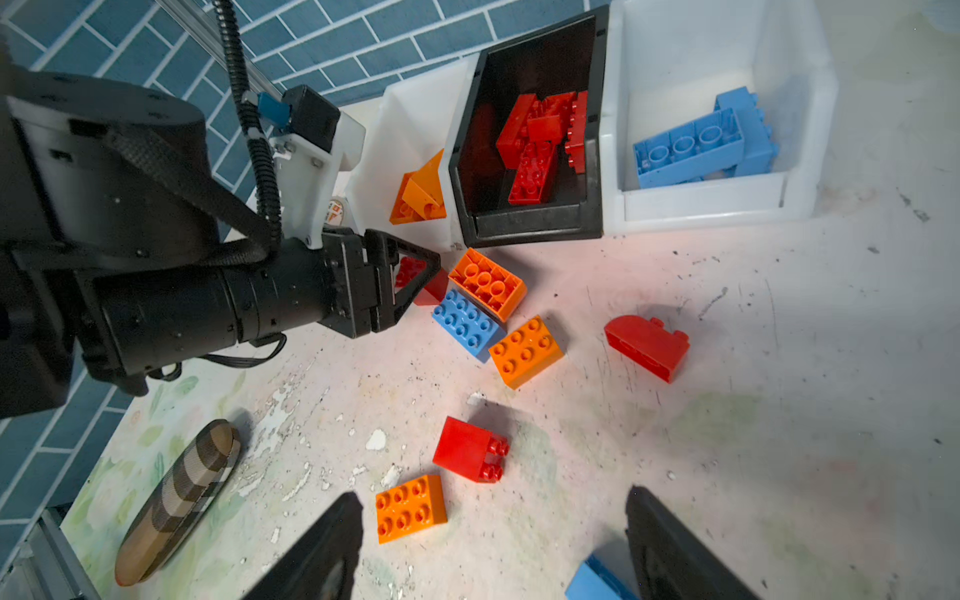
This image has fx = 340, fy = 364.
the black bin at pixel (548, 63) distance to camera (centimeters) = 32.5
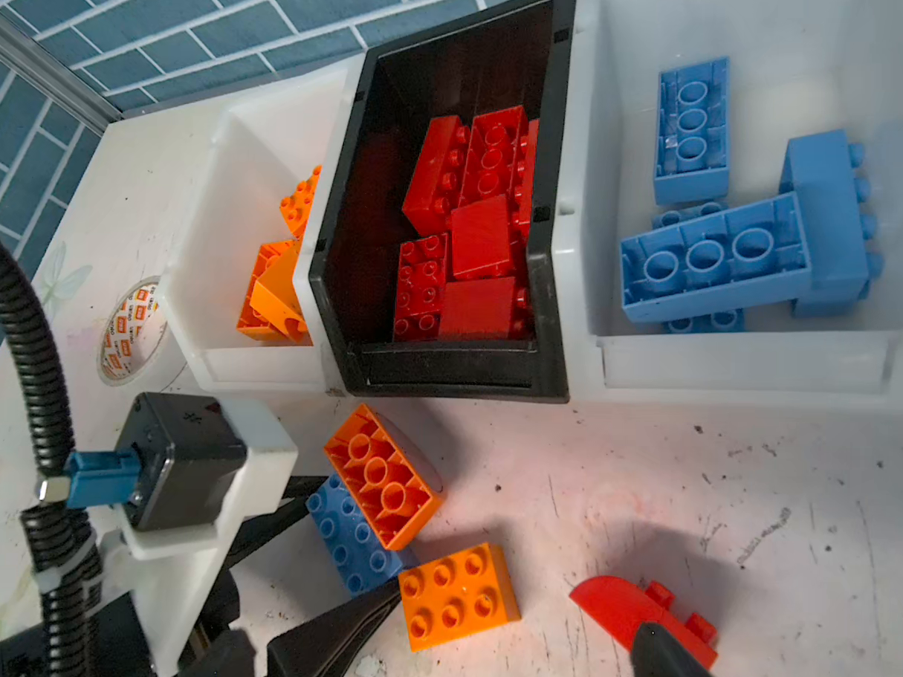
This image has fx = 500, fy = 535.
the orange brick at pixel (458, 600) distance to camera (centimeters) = 22.5
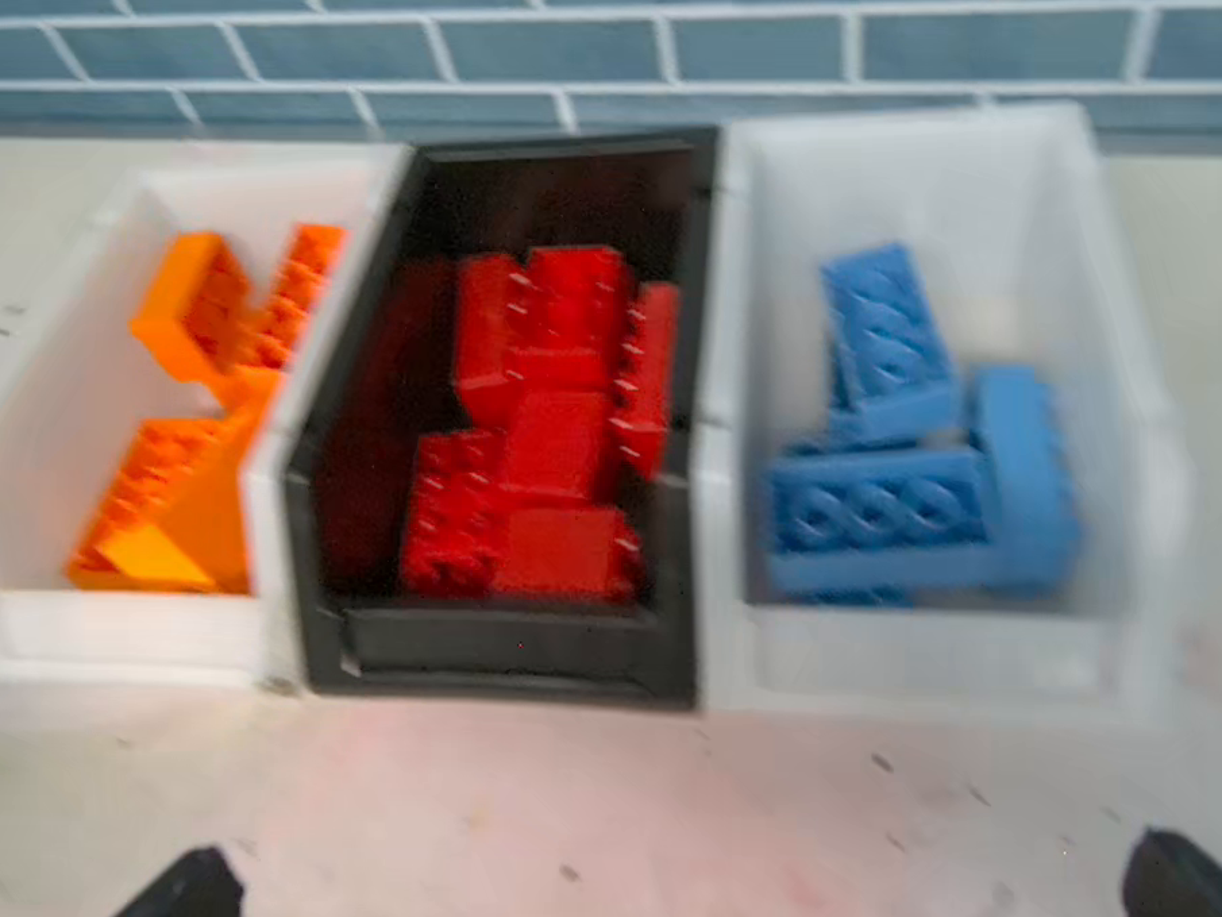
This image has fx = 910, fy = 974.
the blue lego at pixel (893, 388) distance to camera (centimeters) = 29.1
